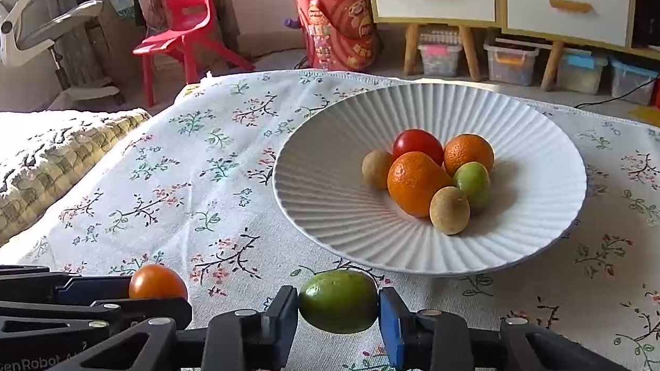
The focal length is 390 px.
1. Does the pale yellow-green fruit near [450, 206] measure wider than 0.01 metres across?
yes
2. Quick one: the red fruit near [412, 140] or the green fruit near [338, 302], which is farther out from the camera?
the red fruit
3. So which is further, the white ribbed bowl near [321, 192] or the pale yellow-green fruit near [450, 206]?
the white ribbed bowl
